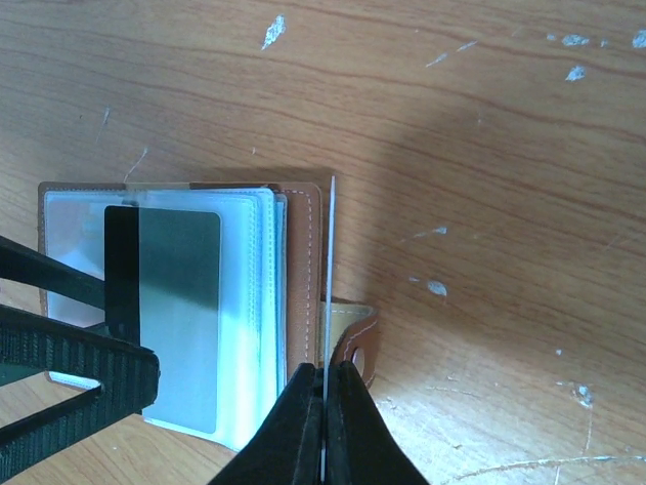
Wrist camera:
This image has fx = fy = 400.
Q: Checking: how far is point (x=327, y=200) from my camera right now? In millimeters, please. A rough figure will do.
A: 141 millimeters
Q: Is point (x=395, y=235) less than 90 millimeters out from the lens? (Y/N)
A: N
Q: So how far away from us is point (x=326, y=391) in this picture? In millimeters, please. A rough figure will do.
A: 81 millimeters
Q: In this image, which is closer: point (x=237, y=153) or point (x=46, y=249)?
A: point (x=237, y=153)
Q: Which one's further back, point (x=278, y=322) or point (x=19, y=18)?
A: point (x=19, y=18)
